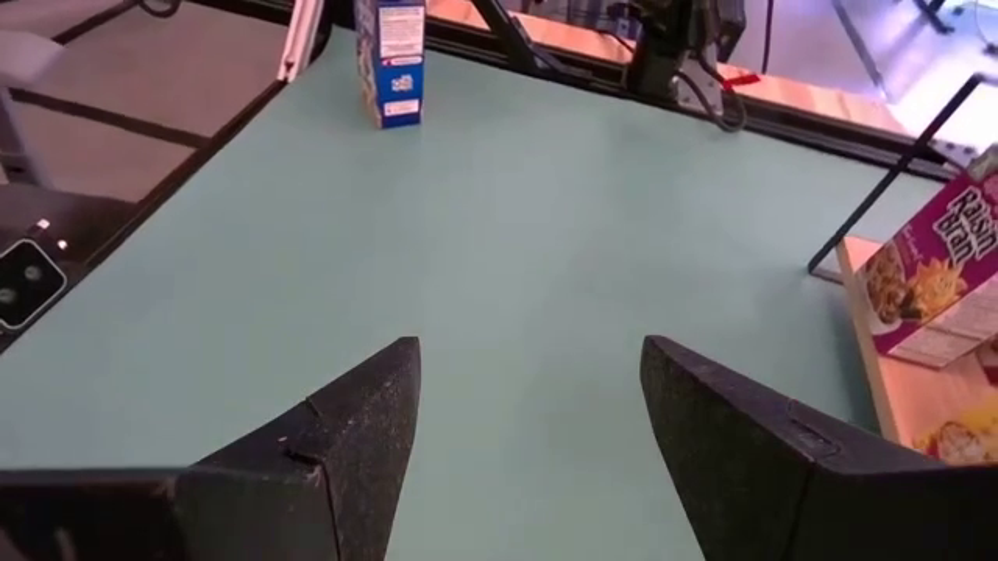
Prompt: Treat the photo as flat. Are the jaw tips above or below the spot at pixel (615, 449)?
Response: In the photo, the jaw tips are above the spot at pixel (615, 449).

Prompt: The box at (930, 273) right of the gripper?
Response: yes

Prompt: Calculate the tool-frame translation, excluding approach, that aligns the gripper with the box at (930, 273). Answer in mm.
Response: Shift 252 mm to the right and 49 mm down.

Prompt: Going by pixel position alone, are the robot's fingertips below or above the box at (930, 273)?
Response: In the camera image, the robot's fingertips are below the box at (930, 273).

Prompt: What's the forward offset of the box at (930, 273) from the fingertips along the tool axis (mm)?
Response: I'd say 191 mm.

